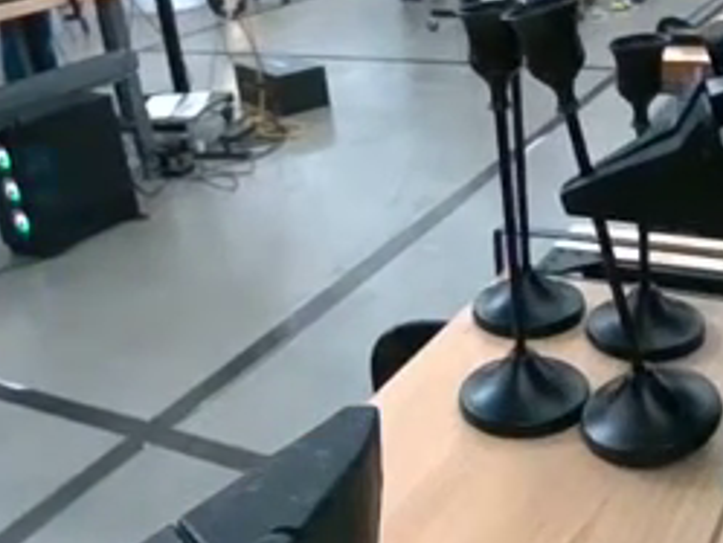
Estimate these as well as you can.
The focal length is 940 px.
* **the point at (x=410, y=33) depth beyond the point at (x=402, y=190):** 6.8 feet
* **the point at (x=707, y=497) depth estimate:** 1.3 feet
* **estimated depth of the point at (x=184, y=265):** 11.2 feet
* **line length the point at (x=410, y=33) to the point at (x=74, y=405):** 12.9 feet
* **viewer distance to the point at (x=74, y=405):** 8.5 feet
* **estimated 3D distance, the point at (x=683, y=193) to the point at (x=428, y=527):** 0.6 feet
